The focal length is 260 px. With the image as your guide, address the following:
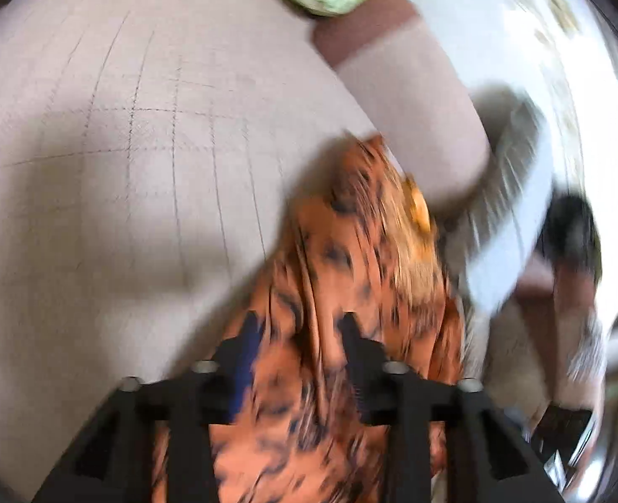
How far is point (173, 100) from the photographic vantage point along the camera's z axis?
14.9cm

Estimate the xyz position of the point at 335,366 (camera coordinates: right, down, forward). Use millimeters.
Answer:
(22, 92, 194)

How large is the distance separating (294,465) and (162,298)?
0.571ft

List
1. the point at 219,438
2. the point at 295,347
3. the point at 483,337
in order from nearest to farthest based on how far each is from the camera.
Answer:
the point at 219,438 → the point at 295,347 → the point at 483,337

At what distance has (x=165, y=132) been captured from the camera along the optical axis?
14.4 centimetres

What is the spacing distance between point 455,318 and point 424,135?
367 mm

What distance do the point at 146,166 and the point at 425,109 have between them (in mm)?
497

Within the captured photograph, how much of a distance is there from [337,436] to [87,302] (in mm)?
234

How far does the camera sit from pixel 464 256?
0.489 m

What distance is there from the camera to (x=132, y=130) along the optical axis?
0.412ft

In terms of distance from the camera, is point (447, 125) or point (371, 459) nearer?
point (371, 459)

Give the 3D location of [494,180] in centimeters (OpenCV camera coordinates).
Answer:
(43.1, -16.5, 46.9)

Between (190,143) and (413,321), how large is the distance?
326mm

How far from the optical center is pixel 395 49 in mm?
349

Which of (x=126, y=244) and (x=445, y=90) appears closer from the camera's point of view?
(x=126, y=244)

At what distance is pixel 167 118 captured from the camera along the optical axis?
0.145 meters

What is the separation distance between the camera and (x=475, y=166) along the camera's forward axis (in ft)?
1.595

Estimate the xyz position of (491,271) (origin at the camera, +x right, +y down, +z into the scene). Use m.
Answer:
(0.439, 0.043, 0.508)

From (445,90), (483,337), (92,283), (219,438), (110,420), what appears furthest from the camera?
(483,337)

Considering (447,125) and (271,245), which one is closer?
(271,245)

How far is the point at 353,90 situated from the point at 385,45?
0.114 m

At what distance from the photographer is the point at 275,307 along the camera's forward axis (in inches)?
6.79

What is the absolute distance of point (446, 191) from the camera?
0.535 m
